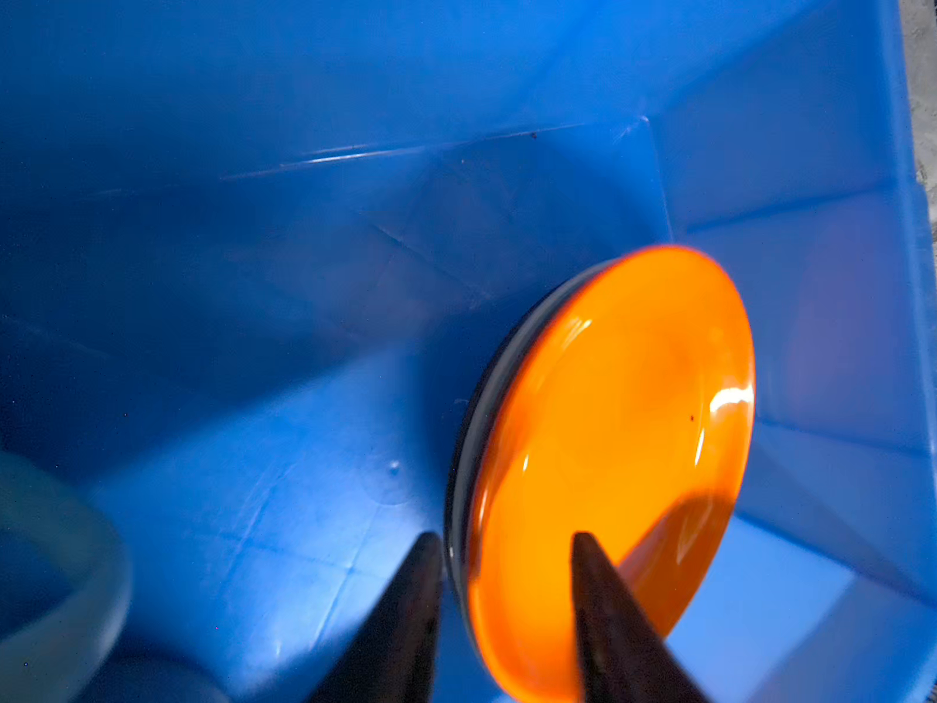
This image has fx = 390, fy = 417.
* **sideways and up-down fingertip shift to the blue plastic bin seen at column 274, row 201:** left: 8 centimetres, up: 7 centimetres
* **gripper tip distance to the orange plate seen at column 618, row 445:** 7 centimetres
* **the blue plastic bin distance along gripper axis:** 7 centimetres
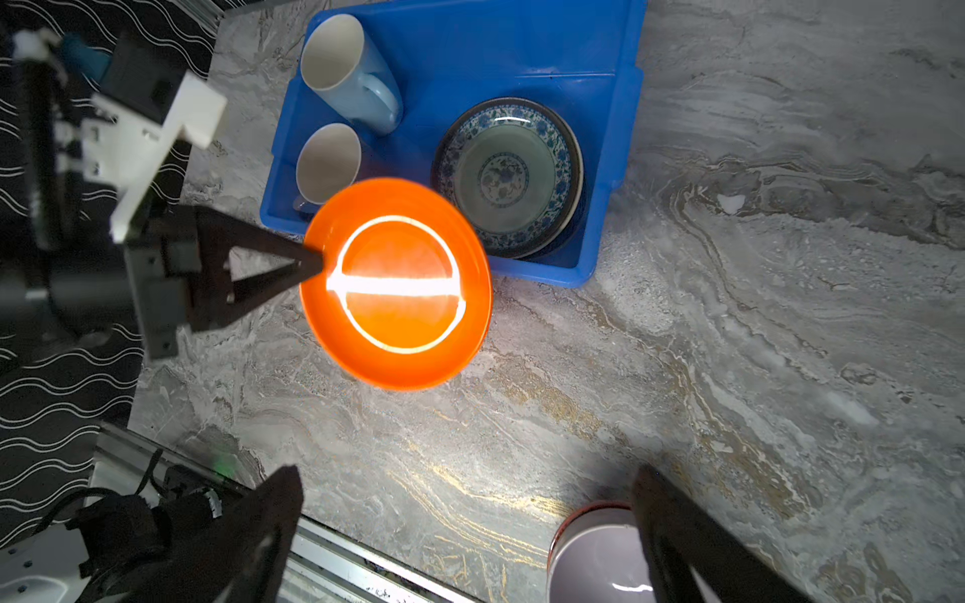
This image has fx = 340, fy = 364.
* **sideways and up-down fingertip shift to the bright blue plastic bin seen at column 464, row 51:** right: 0 centimetres, up: 14 centimetres
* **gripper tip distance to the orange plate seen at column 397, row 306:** 18 centimetres
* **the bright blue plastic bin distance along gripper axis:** 40 centimetres
